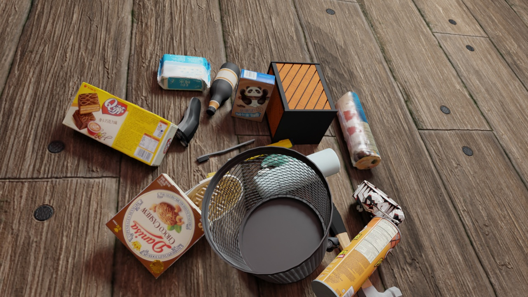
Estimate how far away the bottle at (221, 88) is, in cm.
104.3
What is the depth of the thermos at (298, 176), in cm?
90.4
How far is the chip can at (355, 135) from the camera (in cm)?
106.0
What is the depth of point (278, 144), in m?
0.960
